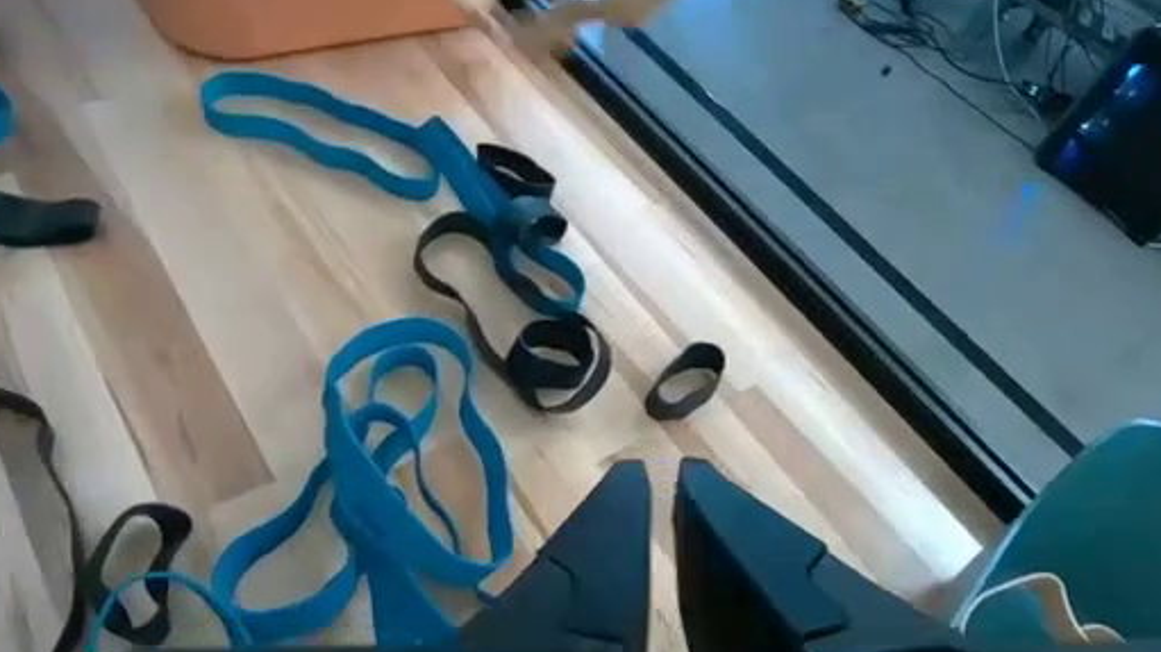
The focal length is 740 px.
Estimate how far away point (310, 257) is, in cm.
39.9
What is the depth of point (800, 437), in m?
0.411
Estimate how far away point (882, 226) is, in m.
2.088
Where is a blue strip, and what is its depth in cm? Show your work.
Location: (432, 139)
Edge pixels: (200, 88), (491, 179)
Span in pixels = sqrt((491 - 200)^2 + (179 - 88)^2) = 305 px
True span: about 18.4 cm
Depth = focal length * true span / span in pixels = 740 * 18.4 / 305 = 44.6 cm
